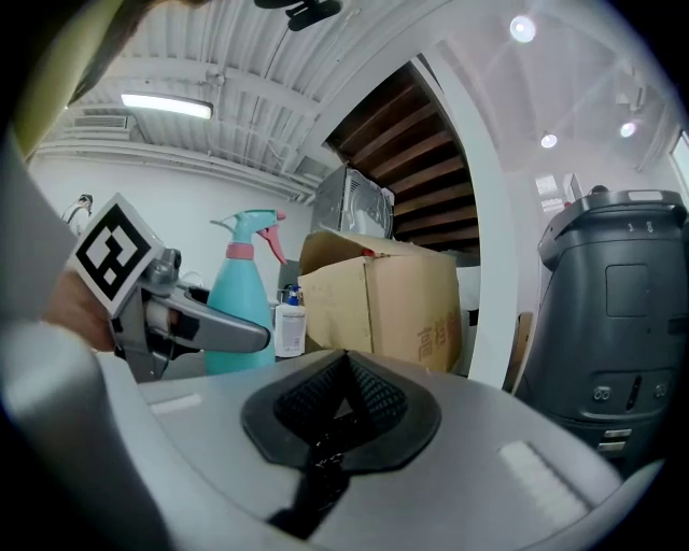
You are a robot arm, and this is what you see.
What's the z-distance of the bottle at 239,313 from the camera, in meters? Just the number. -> 0.131
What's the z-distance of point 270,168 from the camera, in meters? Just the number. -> 2.317
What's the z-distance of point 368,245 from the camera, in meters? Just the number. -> 0.362
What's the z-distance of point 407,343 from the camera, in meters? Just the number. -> 0.353
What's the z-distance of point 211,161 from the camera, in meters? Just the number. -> 1.594
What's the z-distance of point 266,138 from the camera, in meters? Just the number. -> 1.676
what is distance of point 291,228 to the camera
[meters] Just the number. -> 2.733
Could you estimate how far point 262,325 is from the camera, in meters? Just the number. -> 0.140
